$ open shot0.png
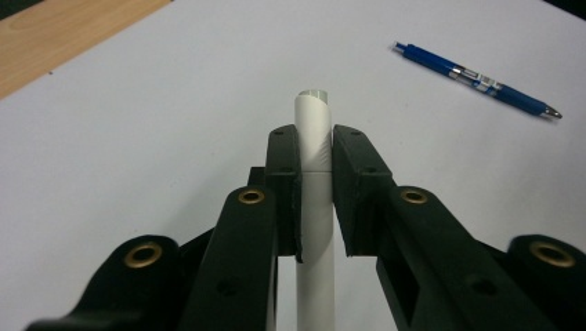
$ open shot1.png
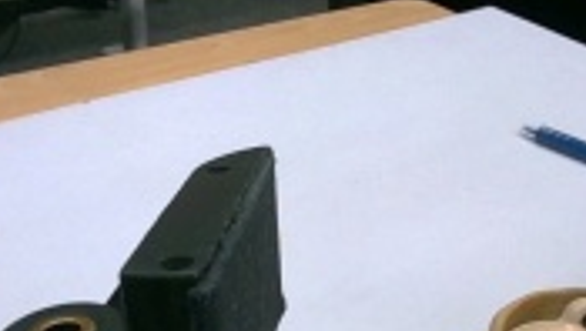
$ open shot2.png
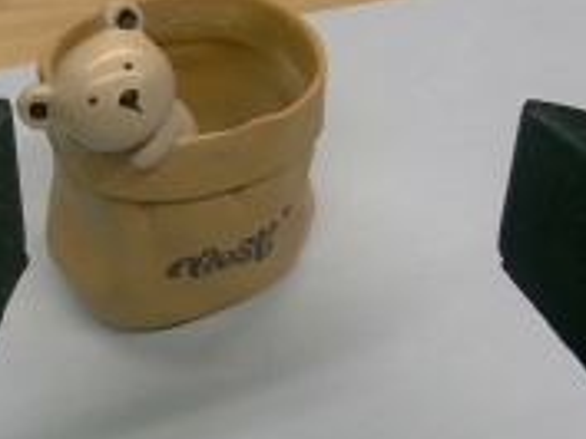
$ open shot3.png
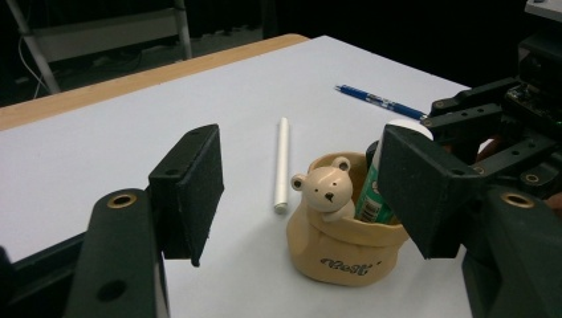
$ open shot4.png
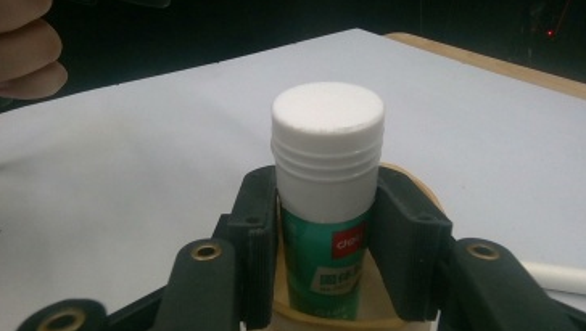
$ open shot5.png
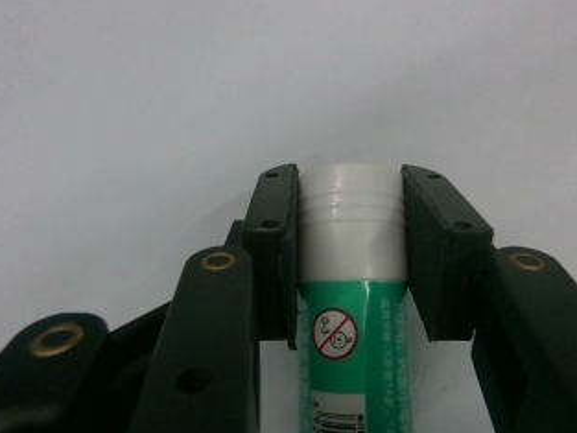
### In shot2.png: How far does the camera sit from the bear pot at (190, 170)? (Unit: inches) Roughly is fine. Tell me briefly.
It's 7 inches away.

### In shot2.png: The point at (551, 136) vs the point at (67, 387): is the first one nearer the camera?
yes

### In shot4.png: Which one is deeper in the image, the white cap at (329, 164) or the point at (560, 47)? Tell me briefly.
Looks like the point at (560, 47).

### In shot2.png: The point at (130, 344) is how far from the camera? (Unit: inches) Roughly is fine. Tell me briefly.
9 inches from the camera.

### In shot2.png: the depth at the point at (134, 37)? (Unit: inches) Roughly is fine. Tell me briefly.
Its depth is about 6 inches.

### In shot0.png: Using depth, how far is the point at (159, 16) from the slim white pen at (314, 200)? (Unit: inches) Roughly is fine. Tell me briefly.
Close to 10 inches.

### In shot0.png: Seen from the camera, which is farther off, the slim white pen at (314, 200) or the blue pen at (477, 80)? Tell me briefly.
The blue pen, I'd say.

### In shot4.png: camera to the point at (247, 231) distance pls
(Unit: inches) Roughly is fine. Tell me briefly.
Depth: 3 inches.

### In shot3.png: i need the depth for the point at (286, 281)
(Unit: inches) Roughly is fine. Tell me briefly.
9 inches or so.

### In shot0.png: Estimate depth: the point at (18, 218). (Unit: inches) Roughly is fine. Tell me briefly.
Looks like 7 inches.

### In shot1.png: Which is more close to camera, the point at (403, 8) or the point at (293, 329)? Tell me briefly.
Should be the point at (293, 329).

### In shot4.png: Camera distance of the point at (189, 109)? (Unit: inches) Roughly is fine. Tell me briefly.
The depth is 14 inches.

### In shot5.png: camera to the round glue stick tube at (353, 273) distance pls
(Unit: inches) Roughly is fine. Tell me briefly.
The round glue stick tube at (353, 273) sits about 3 inches away.

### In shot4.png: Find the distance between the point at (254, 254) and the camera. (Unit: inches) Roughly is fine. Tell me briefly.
Somewhere near 3 inches.

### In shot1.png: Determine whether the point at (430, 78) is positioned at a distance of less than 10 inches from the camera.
no

